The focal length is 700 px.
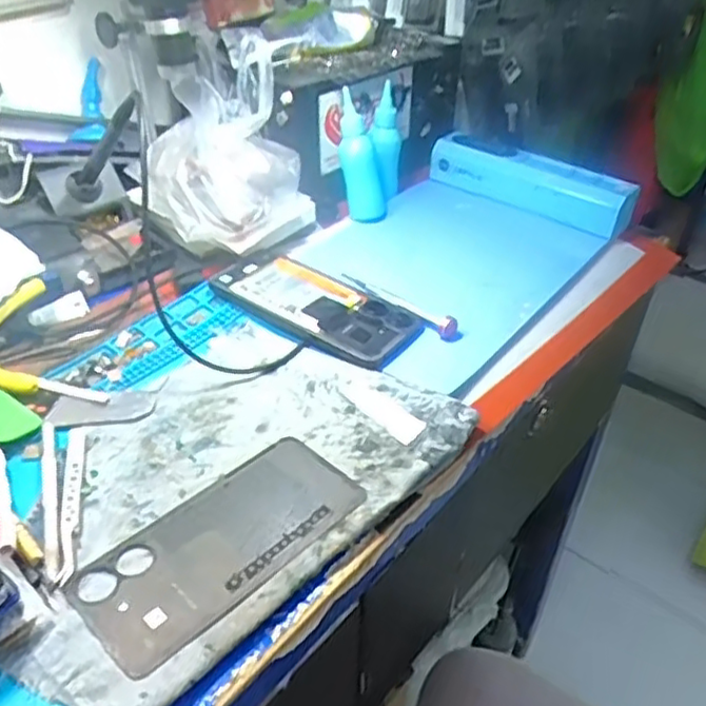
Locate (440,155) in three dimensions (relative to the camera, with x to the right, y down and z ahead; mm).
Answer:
(96, -215, 760)

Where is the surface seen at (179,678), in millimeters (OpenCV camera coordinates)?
(-84, 157, 338)

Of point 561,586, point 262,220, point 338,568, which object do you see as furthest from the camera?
point 561,586

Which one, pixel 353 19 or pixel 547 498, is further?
pixel 547 498

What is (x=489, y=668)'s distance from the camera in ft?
2.046

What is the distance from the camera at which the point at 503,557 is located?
36.58 inches

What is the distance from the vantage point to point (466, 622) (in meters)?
0.902

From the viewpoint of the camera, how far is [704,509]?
147.0cm

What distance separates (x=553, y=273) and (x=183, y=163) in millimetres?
408

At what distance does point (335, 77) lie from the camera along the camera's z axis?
0.649 m

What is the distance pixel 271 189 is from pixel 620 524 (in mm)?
1111

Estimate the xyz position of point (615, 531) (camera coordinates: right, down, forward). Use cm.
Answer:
(52.3, 35.5, 139.1)

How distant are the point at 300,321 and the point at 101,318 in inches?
6.63

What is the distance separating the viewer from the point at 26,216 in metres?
0.623

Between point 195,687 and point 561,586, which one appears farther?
point 561,586

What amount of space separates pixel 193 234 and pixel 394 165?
0.220m

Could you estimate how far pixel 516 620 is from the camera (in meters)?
1.117

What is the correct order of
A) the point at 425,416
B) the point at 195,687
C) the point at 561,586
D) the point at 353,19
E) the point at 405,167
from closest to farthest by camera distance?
1. the point at 195,687
2. the point at 425,416
3. the point at 353,19
4. the point at 405,167
5. the point at 561,586

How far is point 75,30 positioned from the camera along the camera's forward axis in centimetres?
68.6

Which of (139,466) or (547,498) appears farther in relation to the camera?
(547,498)

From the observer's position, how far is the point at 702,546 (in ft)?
4.265

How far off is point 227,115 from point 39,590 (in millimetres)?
447

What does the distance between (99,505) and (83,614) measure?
0.072m
